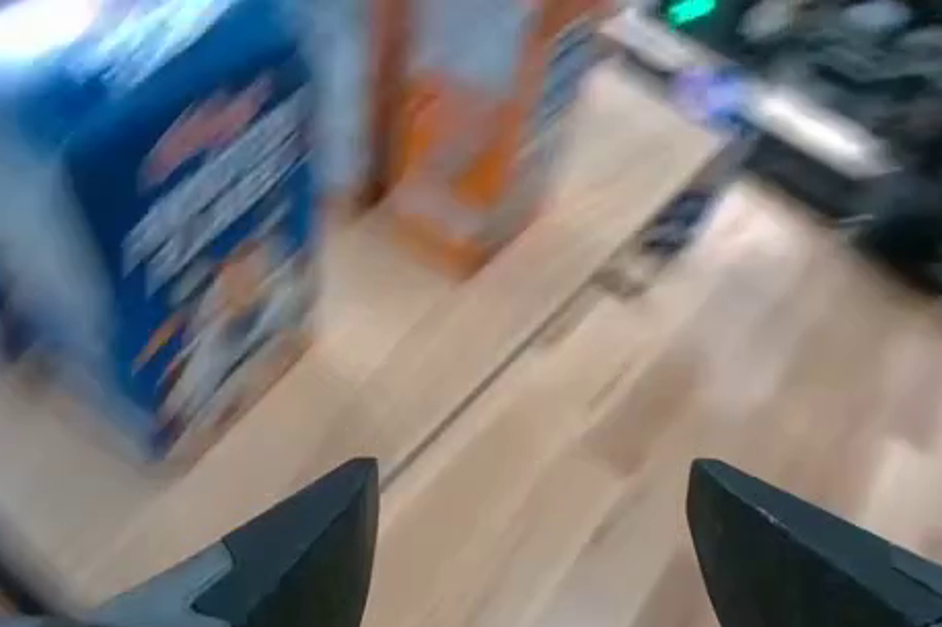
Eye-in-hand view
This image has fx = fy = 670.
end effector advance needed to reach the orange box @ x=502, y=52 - 127 mm
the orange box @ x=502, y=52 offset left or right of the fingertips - left 4 mm
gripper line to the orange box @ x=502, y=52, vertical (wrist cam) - up 79 mm
